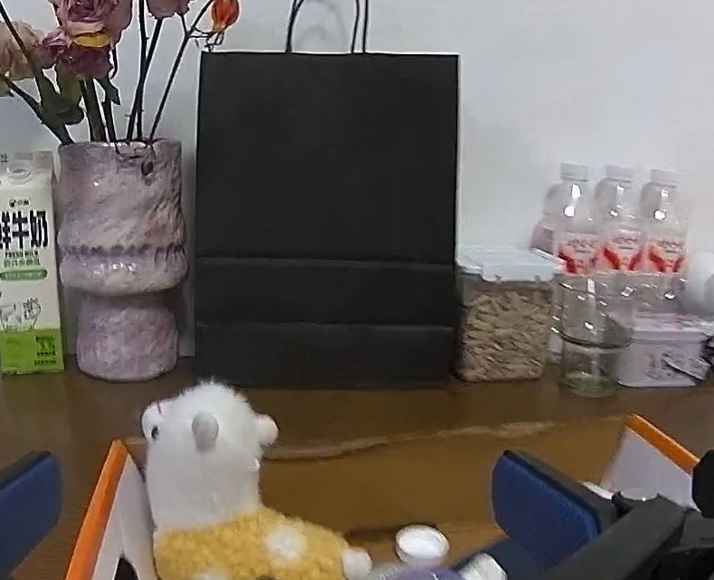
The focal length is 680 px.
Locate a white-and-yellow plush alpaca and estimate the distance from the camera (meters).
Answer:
(226, 517), 0.307 meters

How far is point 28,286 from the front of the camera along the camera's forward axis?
0.642 metres

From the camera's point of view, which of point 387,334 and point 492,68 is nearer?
point 387,334

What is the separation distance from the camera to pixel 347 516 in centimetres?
40.0

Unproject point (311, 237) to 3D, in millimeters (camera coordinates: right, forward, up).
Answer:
(-43, 645, 50)

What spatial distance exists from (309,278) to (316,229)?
47mm

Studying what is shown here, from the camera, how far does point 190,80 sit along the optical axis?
693 millimetres

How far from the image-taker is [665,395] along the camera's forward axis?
65.4 centimetres

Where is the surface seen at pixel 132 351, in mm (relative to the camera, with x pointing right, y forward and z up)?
(-225, 655, -63)

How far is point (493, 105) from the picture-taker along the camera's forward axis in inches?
29.13

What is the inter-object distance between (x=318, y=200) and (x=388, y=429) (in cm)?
22.3

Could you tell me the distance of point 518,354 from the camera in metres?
0.691

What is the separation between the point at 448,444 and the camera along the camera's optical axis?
400 mm

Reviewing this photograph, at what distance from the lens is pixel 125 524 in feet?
1.026

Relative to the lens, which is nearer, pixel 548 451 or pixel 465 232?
pixel 548 451

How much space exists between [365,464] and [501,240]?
17.45 inches

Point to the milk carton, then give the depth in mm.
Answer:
(24,272), 638 mm

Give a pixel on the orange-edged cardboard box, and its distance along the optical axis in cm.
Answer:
[642, 440], 40.5 cm

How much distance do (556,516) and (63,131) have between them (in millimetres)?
620

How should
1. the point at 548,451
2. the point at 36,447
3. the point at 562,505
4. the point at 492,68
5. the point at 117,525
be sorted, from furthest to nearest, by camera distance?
1. the point at 492,68
2. the point at 36,447
3. the point at 548,451
4. the point at 117,525
5. the point at 562,505
